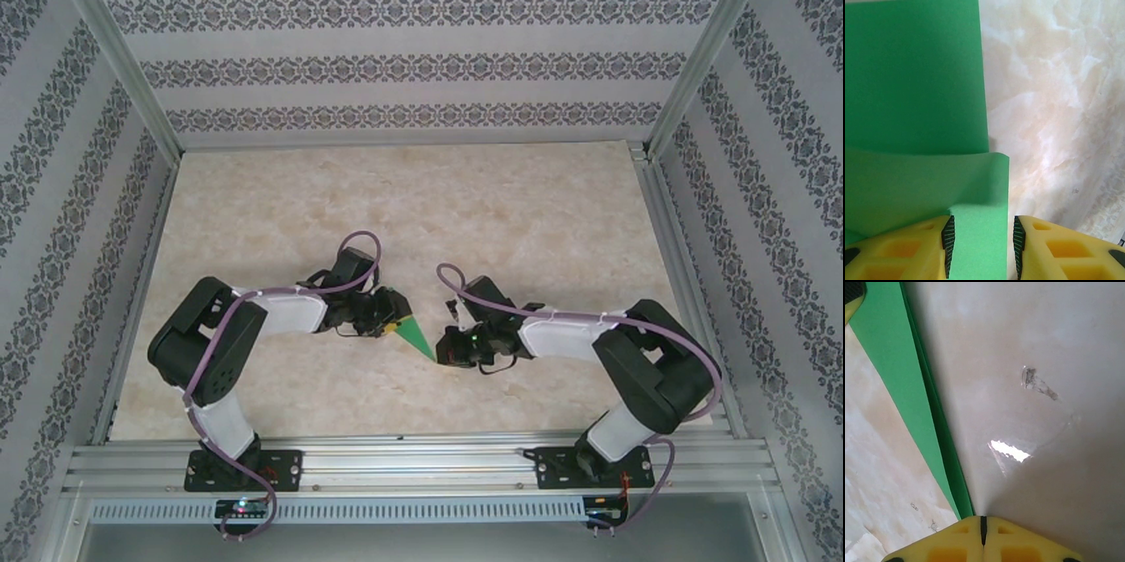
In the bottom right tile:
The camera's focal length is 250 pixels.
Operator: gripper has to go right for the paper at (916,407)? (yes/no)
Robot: no
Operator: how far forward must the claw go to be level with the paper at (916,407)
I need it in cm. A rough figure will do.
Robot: The paper at (916,407): 3 centimetres.
